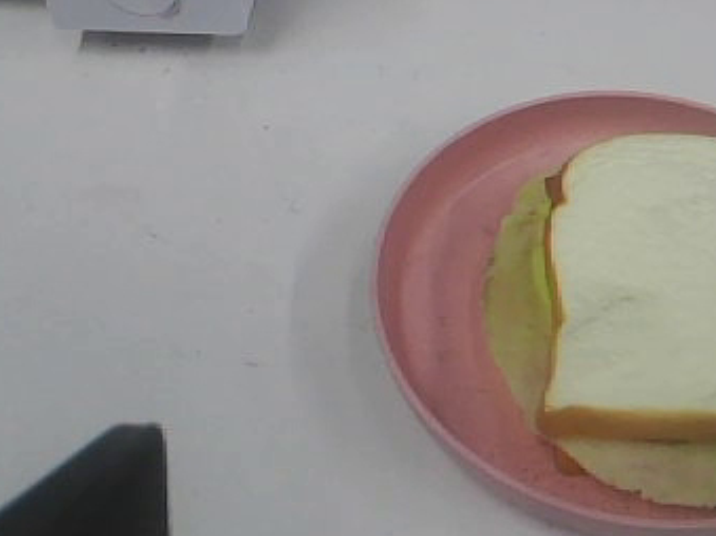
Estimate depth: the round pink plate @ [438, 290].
42.8 centimeters.
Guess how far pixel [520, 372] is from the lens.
38.7 centimeters.
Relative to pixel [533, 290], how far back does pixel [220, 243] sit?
6.7 centimeters.
